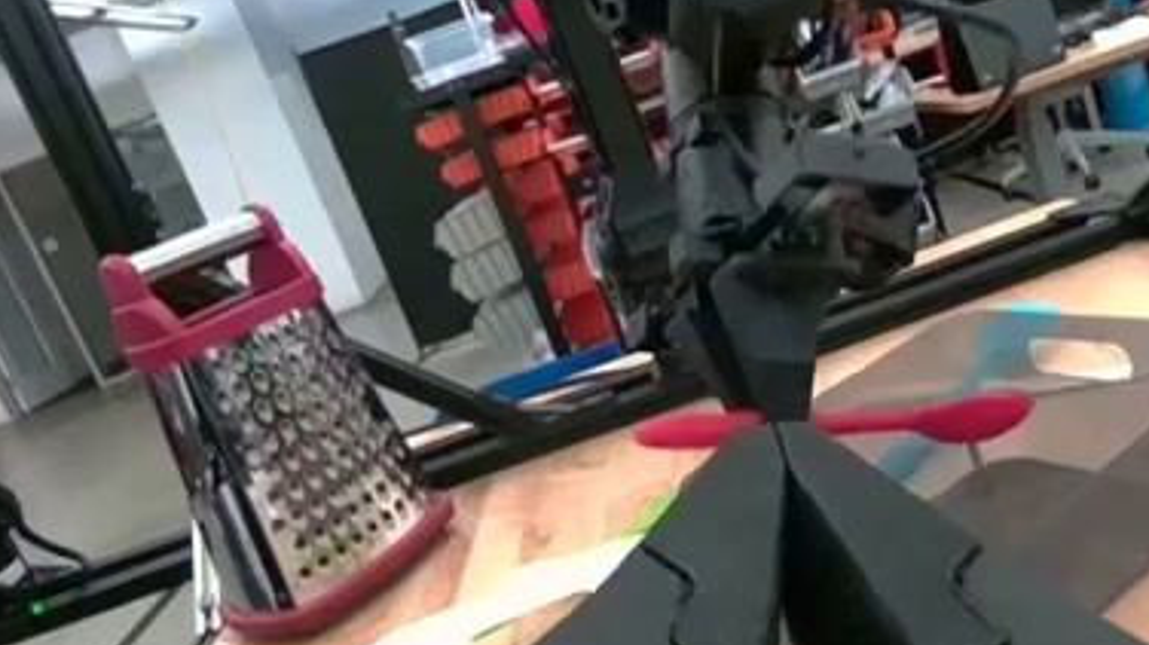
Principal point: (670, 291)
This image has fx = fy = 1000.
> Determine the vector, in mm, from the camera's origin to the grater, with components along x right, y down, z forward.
(-225, 137, 626)
